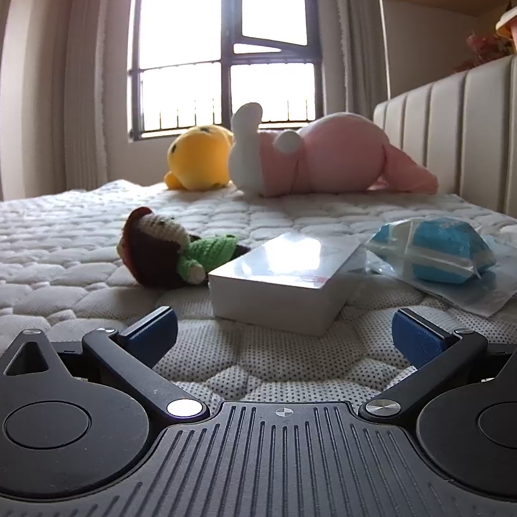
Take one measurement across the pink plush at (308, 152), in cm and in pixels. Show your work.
True size ~ 44.7 cm
Edges: (232, 147), (414, 161)
Apparent size = sqrt((414 - 232)**2 + (161 - 147)**2) = 183 px
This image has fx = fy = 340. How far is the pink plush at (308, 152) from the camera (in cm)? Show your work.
Depth = focal length * true size / apparent size = 340 * 44.7 / 183 = 83.0 cm
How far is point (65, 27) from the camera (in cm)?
175.7
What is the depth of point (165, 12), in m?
2.02
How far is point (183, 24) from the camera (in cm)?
204.6
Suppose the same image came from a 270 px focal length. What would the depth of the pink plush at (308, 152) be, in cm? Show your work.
Depth = focal length * true size / apparent size = 270 * 44.7 / 183 = 66.0 cm
